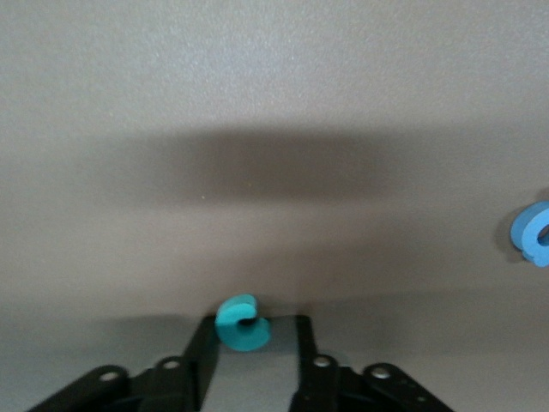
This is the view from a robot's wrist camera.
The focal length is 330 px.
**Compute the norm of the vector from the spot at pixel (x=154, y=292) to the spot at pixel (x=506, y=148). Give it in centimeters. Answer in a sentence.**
The segment joining the spot at pixel (x=154, y=292) and the spot at pixel (x=506, y=148) has a length of 16.1cm.

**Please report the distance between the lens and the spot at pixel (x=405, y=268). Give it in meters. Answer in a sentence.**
Measured from the camera, the spot at pixel (x=405, y=268) is 0.148m away.

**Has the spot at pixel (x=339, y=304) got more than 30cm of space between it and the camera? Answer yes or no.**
no

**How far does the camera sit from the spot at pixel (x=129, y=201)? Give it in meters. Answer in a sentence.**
The range from the camera to the spot at pixel (x=129, y=201) is 0.136m.

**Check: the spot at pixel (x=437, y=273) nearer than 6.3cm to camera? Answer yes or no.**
no

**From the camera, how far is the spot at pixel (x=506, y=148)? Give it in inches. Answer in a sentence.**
In this image, the depth of the spot at pixel (x=506, y=148) is roughly 5.2in.

